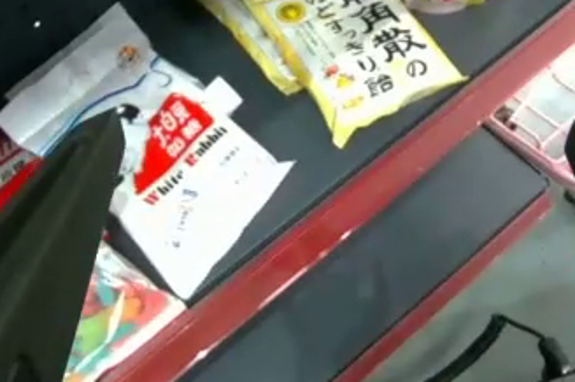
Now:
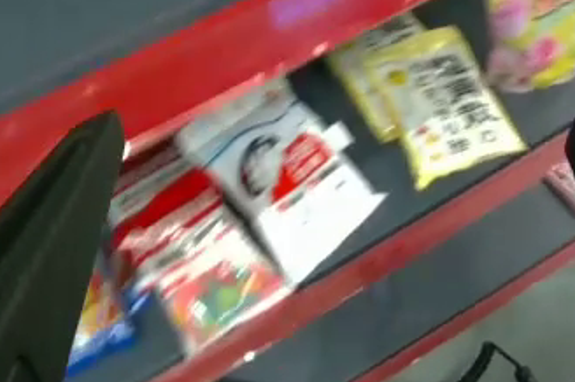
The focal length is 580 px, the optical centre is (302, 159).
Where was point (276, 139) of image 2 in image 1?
[137, 107]
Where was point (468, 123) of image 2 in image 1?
[388, 55]
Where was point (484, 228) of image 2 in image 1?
[436, 197]
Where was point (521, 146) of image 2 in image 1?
[458, 76]
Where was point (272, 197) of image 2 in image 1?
[138, 183]
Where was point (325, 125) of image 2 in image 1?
[201, 83]
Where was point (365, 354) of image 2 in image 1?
[318, 367]
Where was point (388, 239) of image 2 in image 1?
[304, 218]
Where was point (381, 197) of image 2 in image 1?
[287, 166]
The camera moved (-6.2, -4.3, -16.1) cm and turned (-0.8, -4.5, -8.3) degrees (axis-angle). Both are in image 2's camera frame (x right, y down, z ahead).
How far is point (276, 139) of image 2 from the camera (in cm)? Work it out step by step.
Match in image 1: (137, 107)
Lens distortion: small
Without the rotation = (137, 107) rotated by (0.8, 4.5, 8.3) degrees = (194, 80)
Disparity in x = 194 - 276 = -82 px
Pixels from centre = 194 - 302 = -108 px
Depth = (focal length * move right - pixels from centre * move ahead) / disparity = (580 * (-6.2) - (-108) * (-16.1)) / (-82) = (-3596 - 1738.8) / (-82) = -5334.8 / (-82) = 65.1 cm
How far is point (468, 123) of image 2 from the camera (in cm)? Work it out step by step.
Match in image 1: (388, 55)
Lens distortion: small
Without the rotation = (388, 55) rotated by (0.8, 4.5, 8.3) degrees = (450, 62)
Disparity in y = 62 - 123 = -61 px
Pixels from centre = 62 - 159 = -97 px
Depth = (focal length * move down - pixels from centre * move ahead) / disparity = (580 * (-4.3) - (-97) * (-16.1)) / (-61) = (-2494 - 1561.7) / (-61) = -4055.7 / (-61) = 66.5 cm
